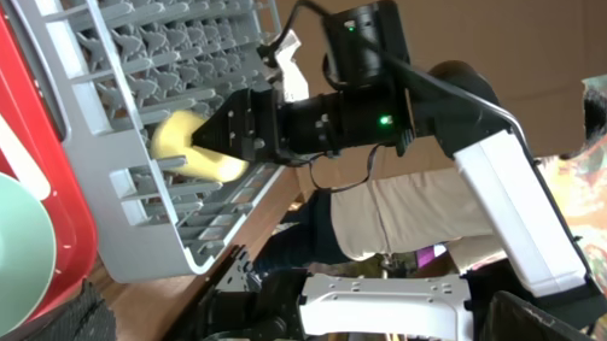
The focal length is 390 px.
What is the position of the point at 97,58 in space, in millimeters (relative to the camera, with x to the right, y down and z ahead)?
(-175, -95, 330)

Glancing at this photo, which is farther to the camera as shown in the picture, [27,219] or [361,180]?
[361,180]

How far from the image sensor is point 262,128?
36.9 cm

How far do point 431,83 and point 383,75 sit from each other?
0.135ft

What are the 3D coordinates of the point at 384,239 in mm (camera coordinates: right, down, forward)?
(218, 186, 1057)

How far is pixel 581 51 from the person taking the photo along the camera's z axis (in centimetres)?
78.2

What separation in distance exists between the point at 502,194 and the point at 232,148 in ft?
0.819

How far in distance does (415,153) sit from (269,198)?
37.5 centimetres

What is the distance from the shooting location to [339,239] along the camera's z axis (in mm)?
1094

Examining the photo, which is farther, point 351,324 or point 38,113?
point 351,324

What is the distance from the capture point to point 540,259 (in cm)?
36.3

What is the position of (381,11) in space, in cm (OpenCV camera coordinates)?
(6.4, -13.0, 31.9)

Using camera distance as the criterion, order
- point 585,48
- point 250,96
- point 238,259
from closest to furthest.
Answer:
point 250,96 < point 238,259 < point 585,48

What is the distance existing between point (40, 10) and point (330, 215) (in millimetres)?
876

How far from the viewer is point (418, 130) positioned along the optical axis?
0.333 metres

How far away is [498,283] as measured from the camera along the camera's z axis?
42.8cm

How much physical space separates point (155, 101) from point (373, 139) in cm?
29.0

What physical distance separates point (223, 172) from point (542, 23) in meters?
0.727

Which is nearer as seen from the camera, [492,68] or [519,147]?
[519,147]

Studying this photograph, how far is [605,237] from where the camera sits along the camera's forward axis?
2323 millimetres

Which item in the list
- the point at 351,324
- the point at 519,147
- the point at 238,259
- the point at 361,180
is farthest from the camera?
the point at 361,180

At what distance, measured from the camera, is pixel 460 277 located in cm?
45.8

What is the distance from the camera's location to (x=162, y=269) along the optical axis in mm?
396
